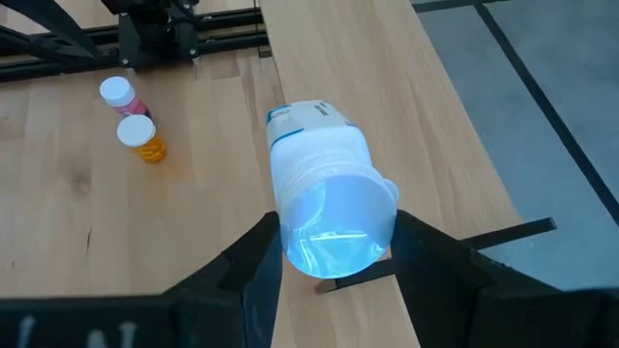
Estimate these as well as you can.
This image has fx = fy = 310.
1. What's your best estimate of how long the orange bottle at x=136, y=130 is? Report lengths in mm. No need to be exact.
75
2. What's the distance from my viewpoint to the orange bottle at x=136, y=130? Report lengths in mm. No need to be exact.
403
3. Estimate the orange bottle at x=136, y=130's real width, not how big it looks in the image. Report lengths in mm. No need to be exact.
41
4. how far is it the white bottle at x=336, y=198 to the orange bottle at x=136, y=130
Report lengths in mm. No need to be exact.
397
